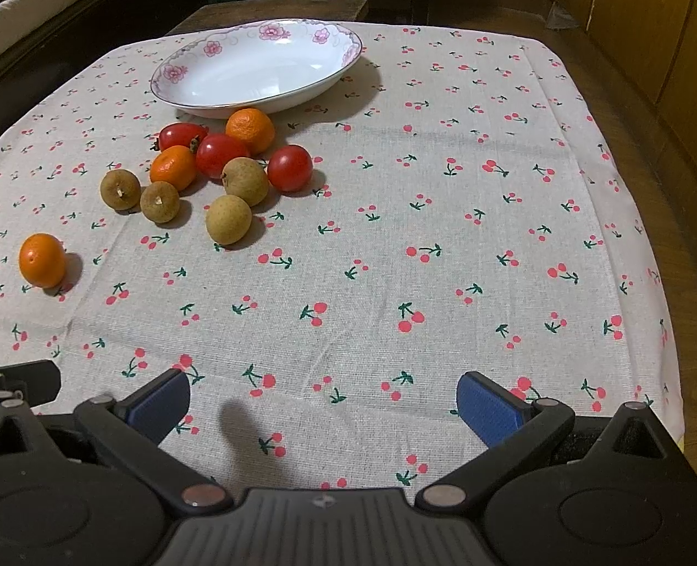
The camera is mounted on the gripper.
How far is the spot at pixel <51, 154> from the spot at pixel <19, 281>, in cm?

roughly 15.3 cm

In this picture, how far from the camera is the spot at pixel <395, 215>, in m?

roughly 0.237 m

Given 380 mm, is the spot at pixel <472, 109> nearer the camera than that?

yes

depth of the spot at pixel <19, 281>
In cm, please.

roughly 21.5 cm

